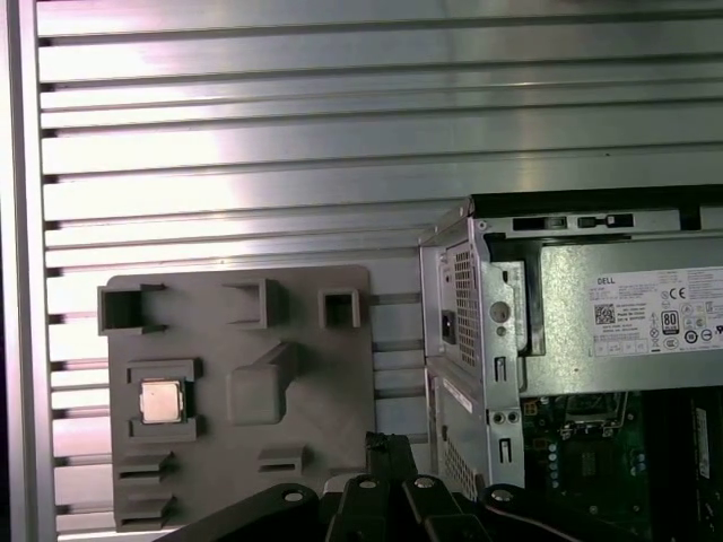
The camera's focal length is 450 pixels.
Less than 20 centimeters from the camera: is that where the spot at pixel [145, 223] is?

No.

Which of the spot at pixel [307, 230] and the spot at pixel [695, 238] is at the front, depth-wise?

The spot at pixel [695, 238].

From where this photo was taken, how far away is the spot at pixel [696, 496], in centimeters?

~35.4 centimeters.

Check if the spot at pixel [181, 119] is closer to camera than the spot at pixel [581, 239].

No.

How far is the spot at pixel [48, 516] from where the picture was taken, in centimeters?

~37.0 centimeters.

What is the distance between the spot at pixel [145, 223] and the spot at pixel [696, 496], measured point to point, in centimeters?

~50.6 centimeters.

